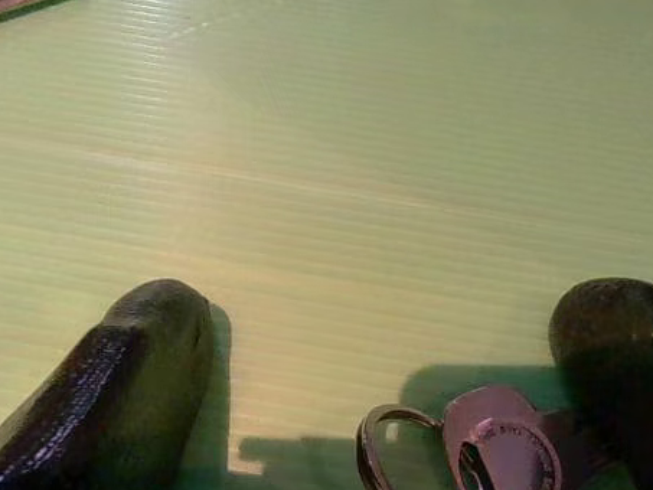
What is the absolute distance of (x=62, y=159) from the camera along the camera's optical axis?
0.441 feet

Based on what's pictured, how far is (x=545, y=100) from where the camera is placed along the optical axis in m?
0.147

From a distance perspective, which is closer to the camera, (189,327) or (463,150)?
(189,327)

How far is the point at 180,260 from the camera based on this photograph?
120mm

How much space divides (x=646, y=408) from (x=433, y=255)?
53mm

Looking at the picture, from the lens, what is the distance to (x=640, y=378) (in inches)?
3.06

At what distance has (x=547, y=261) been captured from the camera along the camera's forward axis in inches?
4.74

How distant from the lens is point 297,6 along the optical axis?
0.543 feet

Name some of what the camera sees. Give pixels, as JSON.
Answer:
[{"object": "ring", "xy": [382, 484]}]

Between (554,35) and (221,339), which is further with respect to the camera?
(554,35)

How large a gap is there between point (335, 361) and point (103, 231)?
56 mm

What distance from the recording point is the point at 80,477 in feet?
0.199

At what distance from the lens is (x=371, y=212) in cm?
12.7

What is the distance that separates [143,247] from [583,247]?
9.3 cm

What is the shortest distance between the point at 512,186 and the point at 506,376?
4.6cm

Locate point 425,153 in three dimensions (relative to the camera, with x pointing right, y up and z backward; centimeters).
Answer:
(2.3, 2.1, -13.6)

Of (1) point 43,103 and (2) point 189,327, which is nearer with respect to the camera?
(2) point 189,327

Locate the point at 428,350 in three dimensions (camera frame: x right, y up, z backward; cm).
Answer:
(2.0, -2.0, -10.9)
